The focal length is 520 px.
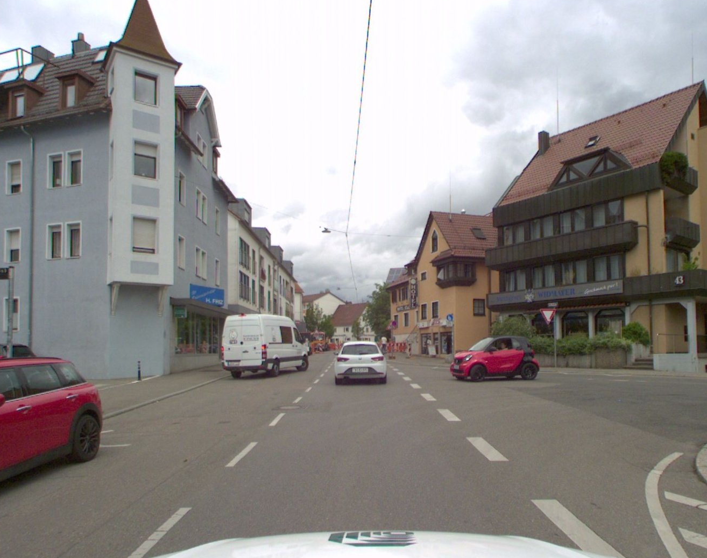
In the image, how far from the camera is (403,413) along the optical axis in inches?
411

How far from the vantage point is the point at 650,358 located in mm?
22296

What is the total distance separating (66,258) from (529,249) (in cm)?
2422

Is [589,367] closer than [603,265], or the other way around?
[589,367]

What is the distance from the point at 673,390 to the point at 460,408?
20.8 ft

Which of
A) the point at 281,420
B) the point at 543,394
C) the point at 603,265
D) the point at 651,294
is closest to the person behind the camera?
the point at 281,420

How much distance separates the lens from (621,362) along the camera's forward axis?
893 inches

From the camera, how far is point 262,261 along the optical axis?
54.5 meters

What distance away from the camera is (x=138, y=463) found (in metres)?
6.59

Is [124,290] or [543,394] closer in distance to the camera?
[543,394]

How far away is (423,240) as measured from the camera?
1757 inches

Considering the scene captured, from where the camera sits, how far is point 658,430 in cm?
810

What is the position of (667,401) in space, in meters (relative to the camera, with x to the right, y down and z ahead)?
(6.84, 2.62, 10.99)

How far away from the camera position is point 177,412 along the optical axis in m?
11.7

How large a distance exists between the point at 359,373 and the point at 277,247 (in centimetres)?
5054

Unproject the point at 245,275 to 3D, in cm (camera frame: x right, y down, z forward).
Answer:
(-931, -18, 4544)

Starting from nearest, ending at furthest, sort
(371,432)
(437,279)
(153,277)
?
(371,432) < (153,277) < (437,279)

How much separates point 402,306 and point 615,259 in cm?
3000

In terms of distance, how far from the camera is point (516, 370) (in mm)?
17343

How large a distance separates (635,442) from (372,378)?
32.3 feet

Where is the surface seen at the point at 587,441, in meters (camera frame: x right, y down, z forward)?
(3.41, 2.33, 7.34)

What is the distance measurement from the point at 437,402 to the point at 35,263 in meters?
19.8
